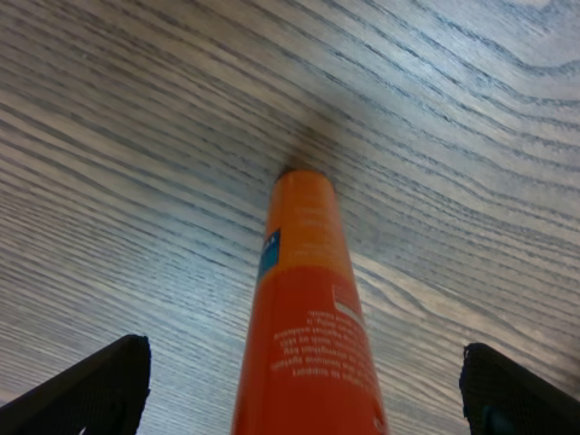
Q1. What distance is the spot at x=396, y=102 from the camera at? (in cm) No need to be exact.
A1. I'd estimate 15 centimeters.

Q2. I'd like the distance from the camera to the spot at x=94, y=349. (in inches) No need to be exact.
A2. The depth is 8 inches.

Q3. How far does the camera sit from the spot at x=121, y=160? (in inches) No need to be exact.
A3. Roughly 6 inches.

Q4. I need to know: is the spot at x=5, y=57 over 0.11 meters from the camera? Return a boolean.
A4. True

